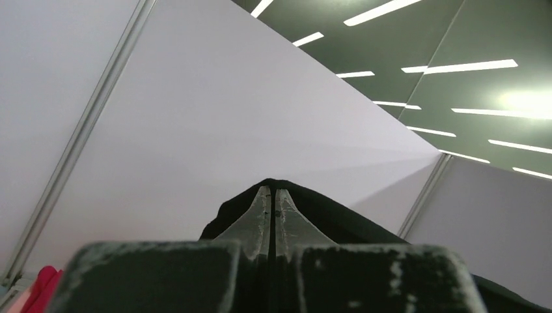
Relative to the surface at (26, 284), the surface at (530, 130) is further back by 165.1 cm.
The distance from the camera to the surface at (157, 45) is 76.7 cm.
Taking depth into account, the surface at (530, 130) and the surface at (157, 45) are 299.6 cm apart.
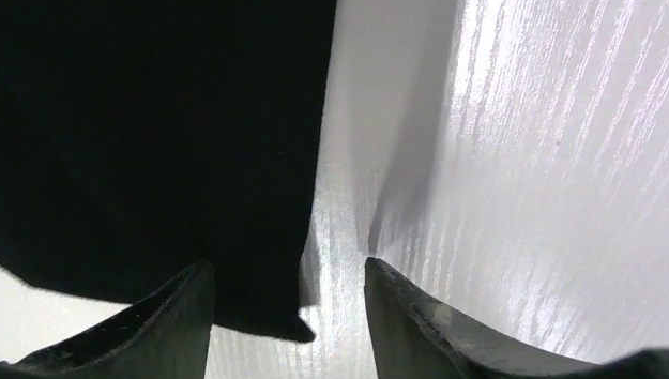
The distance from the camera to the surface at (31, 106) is 12.5 cm.
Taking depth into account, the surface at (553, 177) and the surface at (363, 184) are 5.4 cm apart.
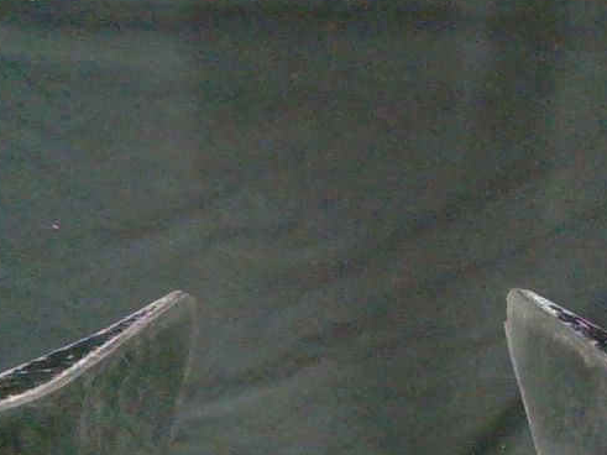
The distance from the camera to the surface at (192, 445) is 31.1 cm.
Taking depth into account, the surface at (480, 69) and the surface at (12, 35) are 23.2 cm apart.
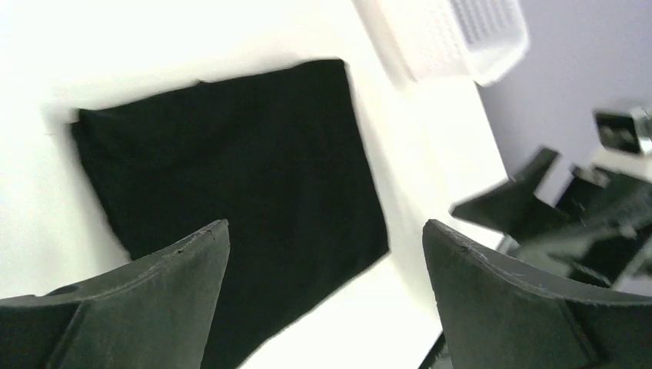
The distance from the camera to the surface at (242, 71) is 33.0 cm.
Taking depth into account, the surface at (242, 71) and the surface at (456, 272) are 29.2 cm apart.
